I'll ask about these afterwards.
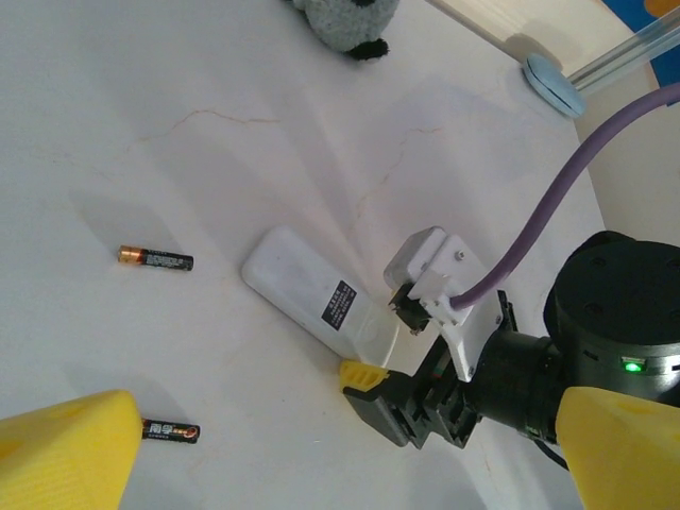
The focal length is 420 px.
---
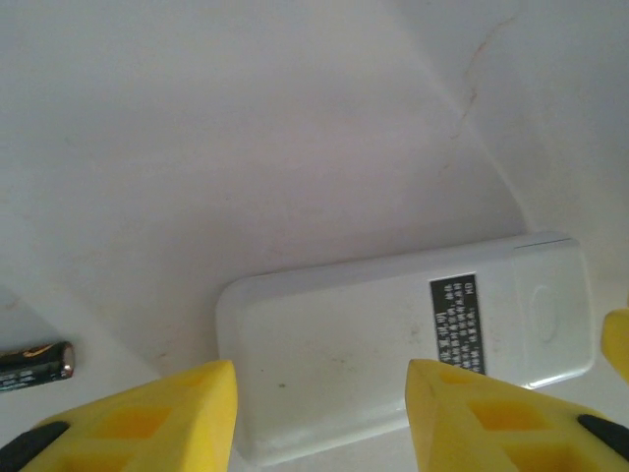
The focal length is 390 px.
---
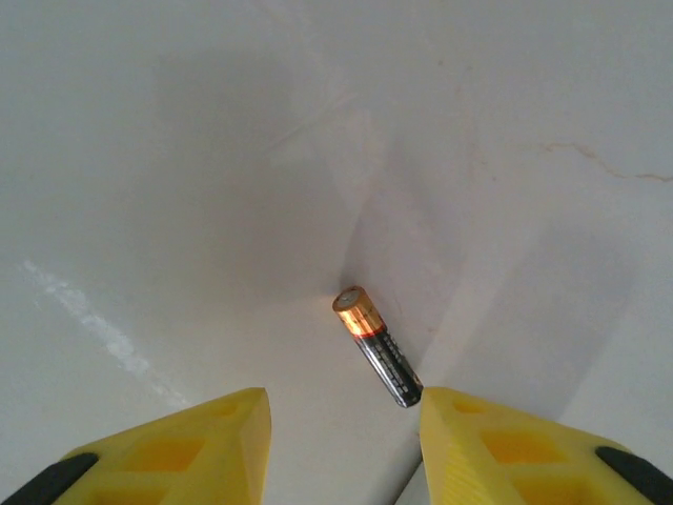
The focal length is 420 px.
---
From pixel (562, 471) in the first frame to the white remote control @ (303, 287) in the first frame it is 36.5 centimeters.
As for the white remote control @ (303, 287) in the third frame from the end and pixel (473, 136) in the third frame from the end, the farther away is pixel (473, 136) in the third frame from the end.
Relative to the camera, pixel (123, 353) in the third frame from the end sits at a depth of 23.6 centimeters.
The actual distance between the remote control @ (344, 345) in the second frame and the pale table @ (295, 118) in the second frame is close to 7.4 centimeters.
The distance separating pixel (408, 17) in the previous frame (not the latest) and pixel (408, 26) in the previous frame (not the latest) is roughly 0.3 centimeters.
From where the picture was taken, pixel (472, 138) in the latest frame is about 11.5 centimeters away.
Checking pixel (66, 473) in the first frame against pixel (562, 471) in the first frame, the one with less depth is pixel (66, 473) in the first frame.
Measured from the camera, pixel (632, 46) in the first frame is 73.8 centimeters away.
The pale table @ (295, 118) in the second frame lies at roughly 12.9 centimeters from the camera.
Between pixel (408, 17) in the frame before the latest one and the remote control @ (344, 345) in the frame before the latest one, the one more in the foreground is the remote control @ (344, 345) in the frame before the latest one.
